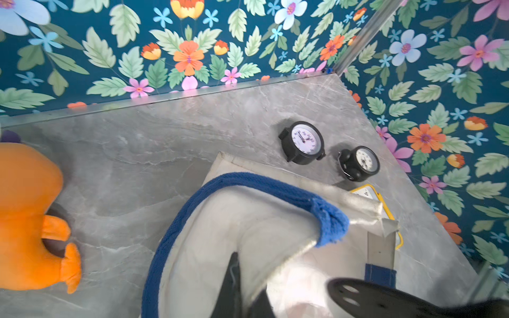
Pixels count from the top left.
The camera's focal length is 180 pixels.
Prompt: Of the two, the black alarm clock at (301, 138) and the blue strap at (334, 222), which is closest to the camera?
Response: the blue strap

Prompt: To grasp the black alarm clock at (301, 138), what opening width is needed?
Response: Maybe 11.4 centimetres.

